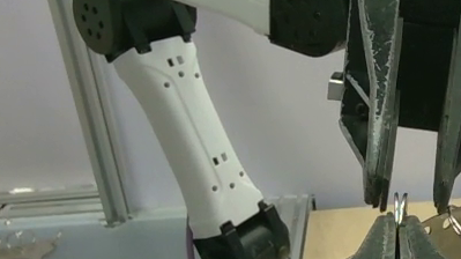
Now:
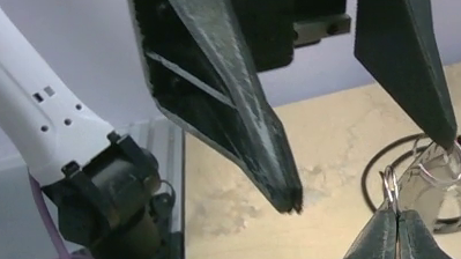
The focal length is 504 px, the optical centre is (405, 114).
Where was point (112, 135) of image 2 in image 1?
[261, 203]
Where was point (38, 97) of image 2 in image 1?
[216, 161]
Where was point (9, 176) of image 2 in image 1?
[160, 225]
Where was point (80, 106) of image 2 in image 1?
[242, 174]
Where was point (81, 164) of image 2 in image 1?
[235, 225]
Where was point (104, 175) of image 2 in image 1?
[249, 238]
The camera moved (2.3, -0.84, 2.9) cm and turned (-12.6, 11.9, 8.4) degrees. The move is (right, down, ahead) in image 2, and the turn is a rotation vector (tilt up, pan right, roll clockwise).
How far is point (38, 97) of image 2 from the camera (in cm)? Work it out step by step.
In image 1: (216, 161)
Lens distortion: too large to triangulate
Depth ~ 42.4 cm
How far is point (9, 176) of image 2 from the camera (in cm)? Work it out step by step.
In image 1: (160, 225)
Lens distortion: too large to triangulate
Depth ~ 68.1 cm
